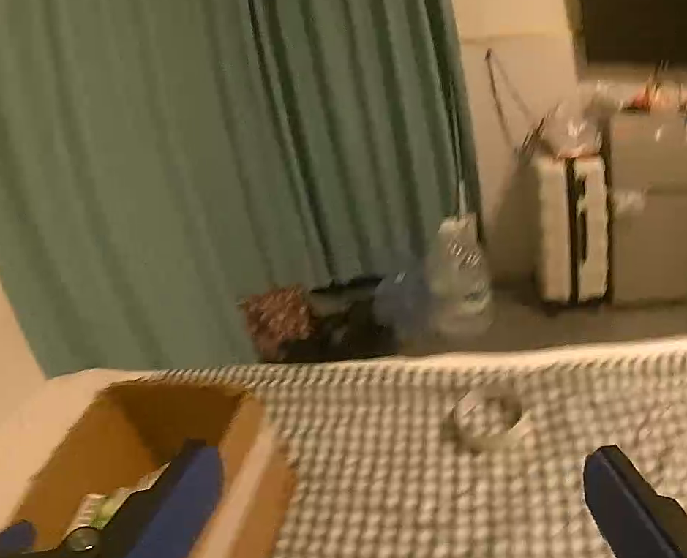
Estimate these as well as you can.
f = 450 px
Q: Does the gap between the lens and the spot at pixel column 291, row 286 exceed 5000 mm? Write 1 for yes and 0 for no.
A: 0
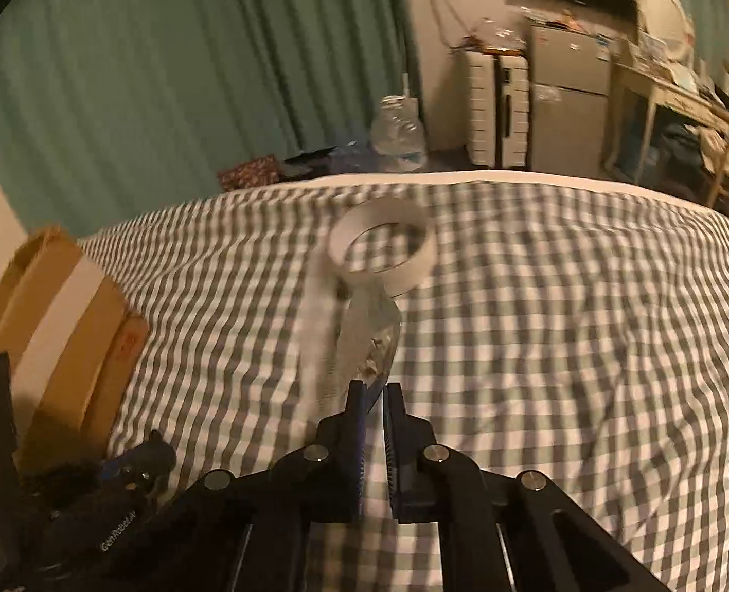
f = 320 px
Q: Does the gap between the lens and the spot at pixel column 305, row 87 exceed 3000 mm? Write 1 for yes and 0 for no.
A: 0
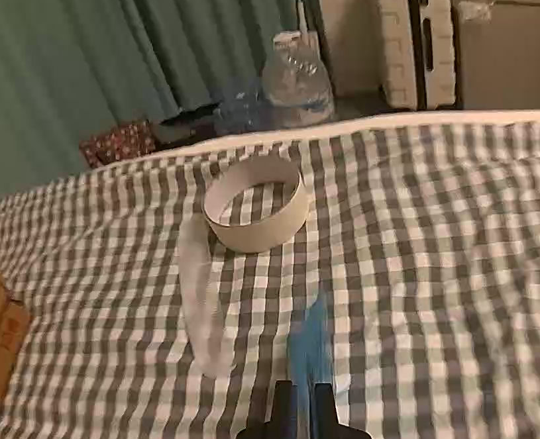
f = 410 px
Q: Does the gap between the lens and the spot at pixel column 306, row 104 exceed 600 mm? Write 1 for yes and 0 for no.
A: 1
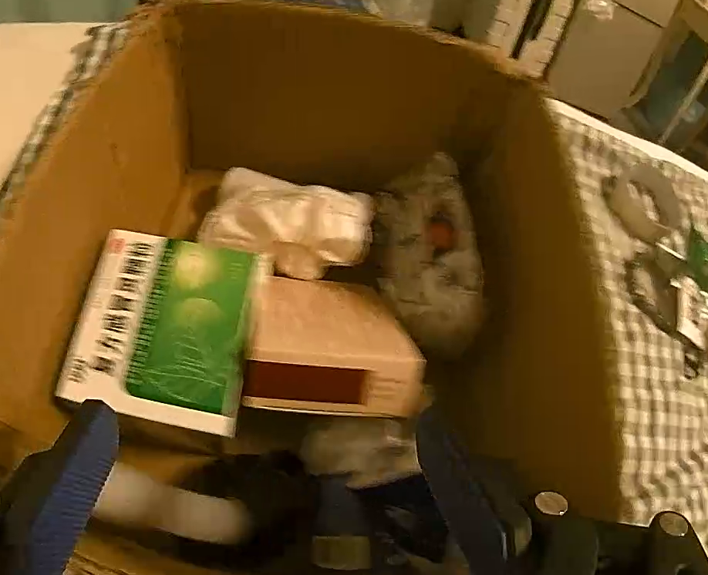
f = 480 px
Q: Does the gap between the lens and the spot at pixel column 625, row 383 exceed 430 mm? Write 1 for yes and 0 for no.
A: 0
